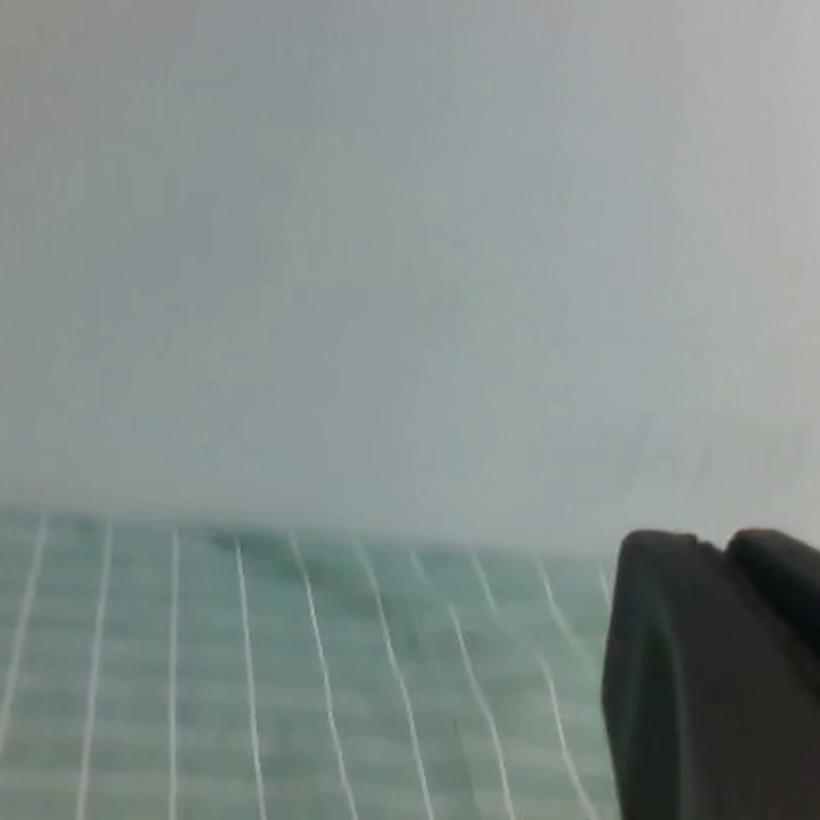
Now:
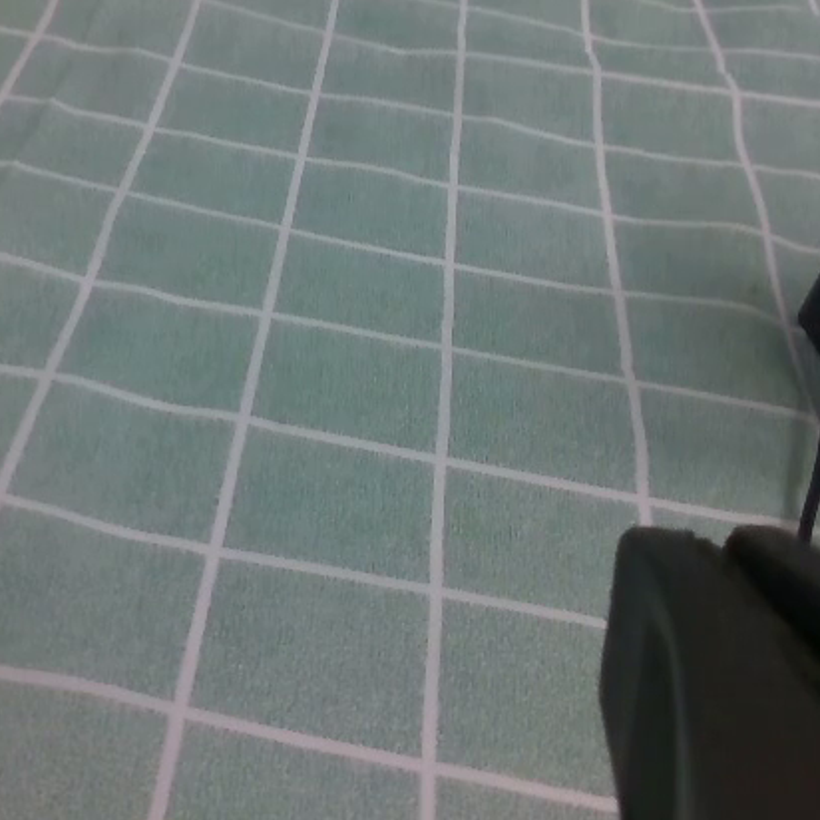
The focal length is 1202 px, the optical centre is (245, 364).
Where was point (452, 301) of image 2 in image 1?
out of view
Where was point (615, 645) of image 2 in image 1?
on the gripper
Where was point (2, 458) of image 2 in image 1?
out of view
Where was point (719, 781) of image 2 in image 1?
on the gripper
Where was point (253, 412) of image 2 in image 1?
out of view
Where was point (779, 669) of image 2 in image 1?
on the gripper
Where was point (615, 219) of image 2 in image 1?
out of view
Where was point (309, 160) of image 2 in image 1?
out of view
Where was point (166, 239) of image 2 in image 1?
out of view
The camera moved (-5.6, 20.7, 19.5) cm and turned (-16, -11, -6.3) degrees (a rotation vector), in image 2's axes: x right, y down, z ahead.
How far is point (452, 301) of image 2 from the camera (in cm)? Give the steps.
Same point in image 1: out of view, so can't triangulate
Estimated depth ≈ 33.6 cm
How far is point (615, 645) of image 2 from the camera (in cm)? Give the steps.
Same point in image 1: it moves with the camera, so can't triangulate
Estimated depth ≈ 11.6 cm
